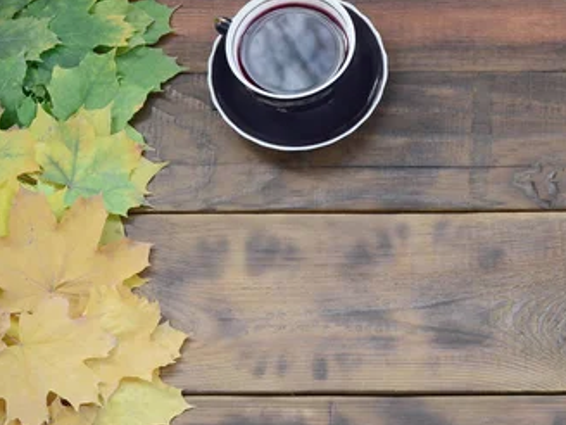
What's the ceramic saucer's width, in meters?
0.13m
I want to know how far the ceramic saucer is from the camera. [meters]
1.21m
